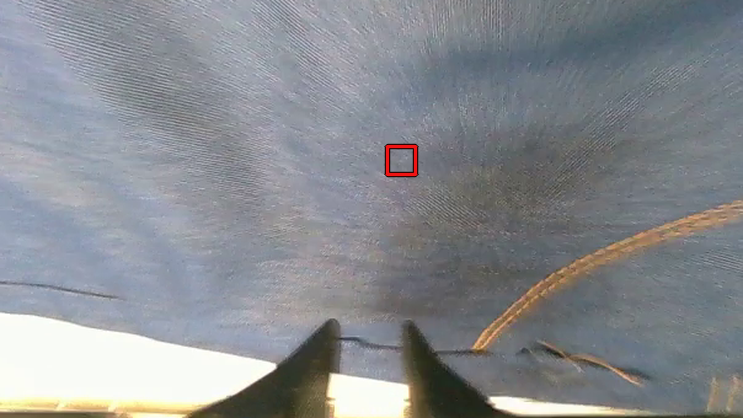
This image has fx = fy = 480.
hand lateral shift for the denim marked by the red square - right by 0.4 in
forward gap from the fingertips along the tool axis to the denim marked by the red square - 2.0 in
